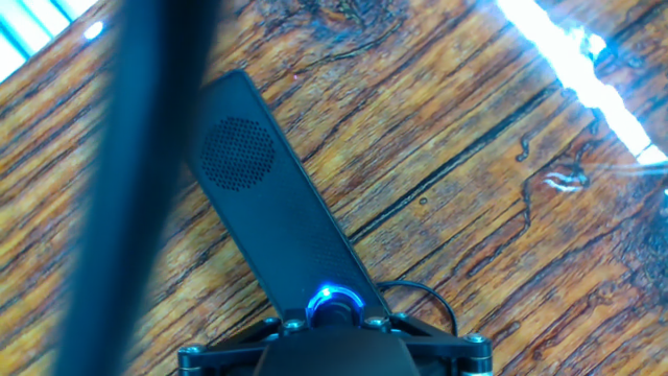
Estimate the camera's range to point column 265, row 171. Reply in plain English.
Point column 265, row 171 has a depth from the camera of 28.4 centimeters.
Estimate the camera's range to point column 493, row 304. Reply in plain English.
Point column 493, row 304 has a depth from the camera of 34.9 centimeters.
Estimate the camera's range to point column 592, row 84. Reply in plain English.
Point column 592, row 84 has a depth from the camera of 35.4 centimeters.
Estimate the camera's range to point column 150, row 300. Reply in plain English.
Point column 150, row 300 has a depth from the camera of 33.9 centimeters.
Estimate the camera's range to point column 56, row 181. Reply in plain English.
Point column 56, row 181 has a depth from the camera of 33.7 centimeters.
